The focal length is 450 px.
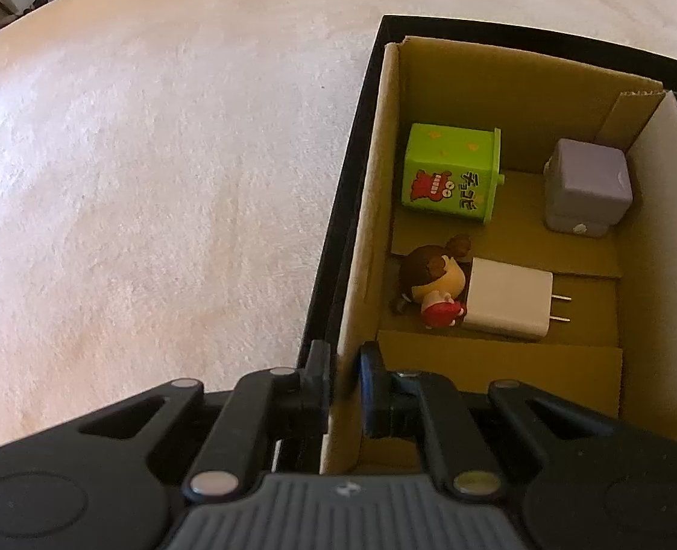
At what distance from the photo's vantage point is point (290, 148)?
0.301 metres

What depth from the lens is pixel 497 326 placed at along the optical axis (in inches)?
8.48

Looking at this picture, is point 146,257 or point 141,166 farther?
point 141,166

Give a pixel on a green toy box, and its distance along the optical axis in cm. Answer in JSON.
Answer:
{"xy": [448, 175], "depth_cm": 21.5}

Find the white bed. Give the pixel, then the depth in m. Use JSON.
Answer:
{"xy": [141, 155], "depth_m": 0.318}

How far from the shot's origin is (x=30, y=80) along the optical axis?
0.395 metres

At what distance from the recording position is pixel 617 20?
12.10 inches

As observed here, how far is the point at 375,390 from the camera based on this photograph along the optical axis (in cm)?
10.5

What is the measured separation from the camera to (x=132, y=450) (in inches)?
2.56

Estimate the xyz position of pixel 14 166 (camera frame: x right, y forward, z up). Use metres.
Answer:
(-0.318, 0.345, 0.100)

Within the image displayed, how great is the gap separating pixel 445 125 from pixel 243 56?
8.24 inches

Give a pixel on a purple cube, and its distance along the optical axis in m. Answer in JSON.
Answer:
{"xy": [587, 188], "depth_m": 0.205}

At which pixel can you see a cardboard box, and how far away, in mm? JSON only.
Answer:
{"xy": [370, 216], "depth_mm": 160}

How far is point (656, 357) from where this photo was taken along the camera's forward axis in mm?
169

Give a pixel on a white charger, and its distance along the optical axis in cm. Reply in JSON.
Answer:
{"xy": [509, 299], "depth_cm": 21.7}

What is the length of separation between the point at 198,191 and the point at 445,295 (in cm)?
18.2

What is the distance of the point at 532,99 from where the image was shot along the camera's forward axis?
0.660 ft

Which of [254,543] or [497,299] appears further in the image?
[497,299]

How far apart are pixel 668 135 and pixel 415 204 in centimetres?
13.9

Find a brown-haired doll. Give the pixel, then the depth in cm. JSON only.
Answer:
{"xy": [434, 278], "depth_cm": 21.8}

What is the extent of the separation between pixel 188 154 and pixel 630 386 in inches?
12.69

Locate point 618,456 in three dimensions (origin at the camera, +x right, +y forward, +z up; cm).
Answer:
(4.6, 5.9, -3.1)
